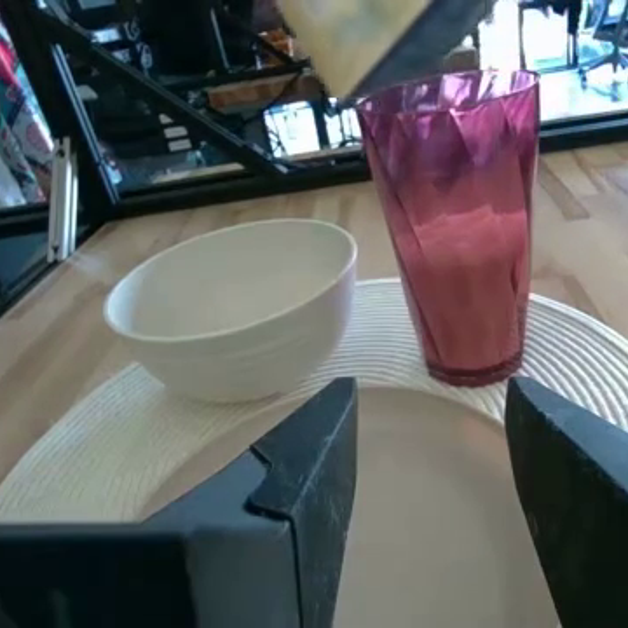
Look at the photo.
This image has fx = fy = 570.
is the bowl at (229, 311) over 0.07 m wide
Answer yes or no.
Yes.
